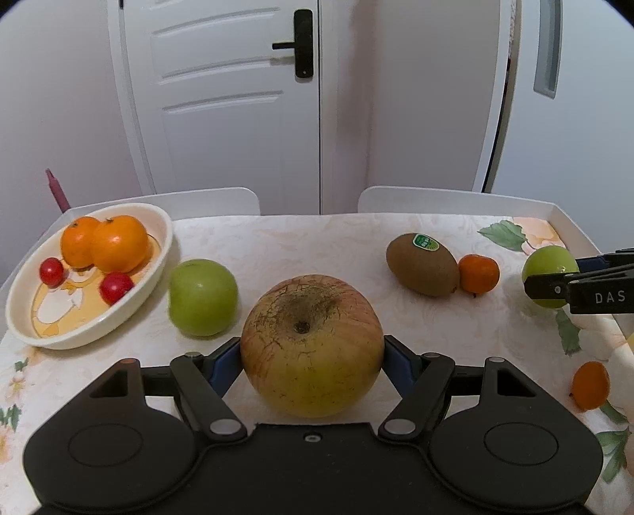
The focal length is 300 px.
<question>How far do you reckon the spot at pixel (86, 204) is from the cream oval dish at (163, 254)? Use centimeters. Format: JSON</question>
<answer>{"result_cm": 93.6}</answer>
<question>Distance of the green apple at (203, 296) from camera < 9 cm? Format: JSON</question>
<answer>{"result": false}</answer>
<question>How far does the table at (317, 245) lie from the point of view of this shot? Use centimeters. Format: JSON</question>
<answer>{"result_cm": 27.8}</answer>
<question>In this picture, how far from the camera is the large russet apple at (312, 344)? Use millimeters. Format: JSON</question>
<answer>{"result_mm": 116}</answer>
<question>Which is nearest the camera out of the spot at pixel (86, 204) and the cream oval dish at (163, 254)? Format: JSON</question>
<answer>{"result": "cream oval dish at (163, 254)"}</answer>
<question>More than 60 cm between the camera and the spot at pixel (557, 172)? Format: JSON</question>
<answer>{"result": false}</answer>
